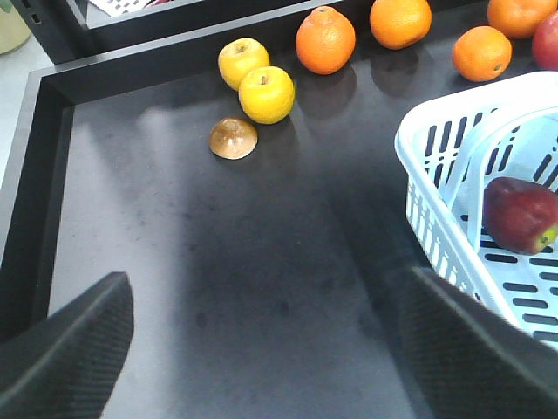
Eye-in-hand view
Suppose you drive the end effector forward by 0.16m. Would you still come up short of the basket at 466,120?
Yes

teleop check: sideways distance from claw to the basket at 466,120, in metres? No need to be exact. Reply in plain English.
Around 0.21m right.

